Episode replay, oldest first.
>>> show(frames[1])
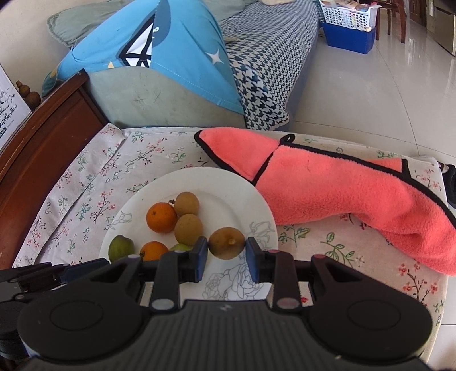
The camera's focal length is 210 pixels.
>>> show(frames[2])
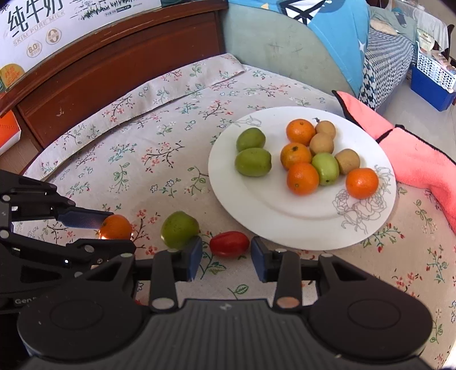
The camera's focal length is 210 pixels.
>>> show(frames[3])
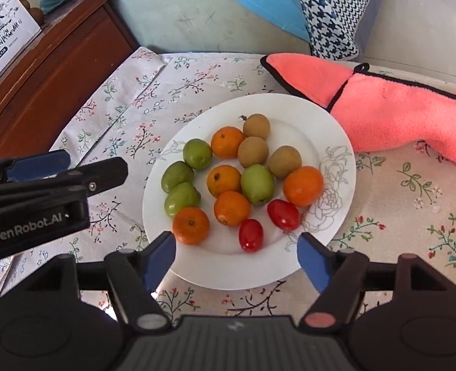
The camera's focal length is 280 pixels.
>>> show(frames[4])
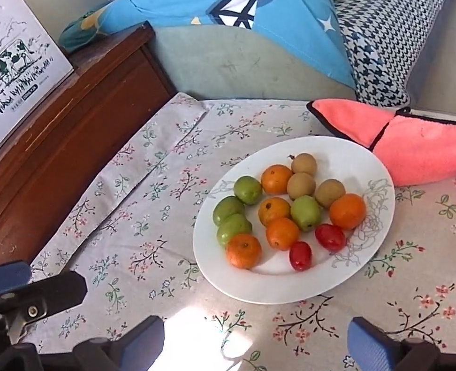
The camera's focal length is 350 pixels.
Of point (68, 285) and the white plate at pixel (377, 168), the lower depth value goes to point (68, 285).
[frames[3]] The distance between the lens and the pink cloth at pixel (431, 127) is 18.0cm.
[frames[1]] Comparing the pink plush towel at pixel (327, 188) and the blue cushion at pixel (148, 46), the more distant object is the blue cushion.
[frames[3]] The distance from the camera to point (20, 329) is 4.5cm.
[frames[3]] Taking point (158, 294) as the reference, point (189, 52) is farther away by 19.2cm.
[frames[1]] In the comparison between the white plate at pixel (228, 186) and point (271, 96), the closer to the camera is the white plate at pixel (228, 186).
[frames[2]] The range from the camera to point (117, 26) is 23.2cm.
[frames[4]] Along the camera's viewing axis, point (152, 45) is 57.5cm out.
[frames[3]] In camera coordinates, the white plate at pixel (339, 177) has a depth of 21.8cm.
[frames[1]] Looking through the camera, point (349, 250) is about 16.1cm away.
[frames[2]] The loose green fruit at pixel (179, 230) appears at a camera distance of 16.0cm.
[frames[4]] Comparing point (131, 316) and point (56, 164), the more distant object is point (56, 164).
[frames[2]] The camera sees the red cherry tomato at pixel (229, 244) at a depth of 15.7cm.
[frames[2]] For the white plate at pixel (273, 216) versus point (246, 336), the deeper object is the white plate at pixel (273, 216).
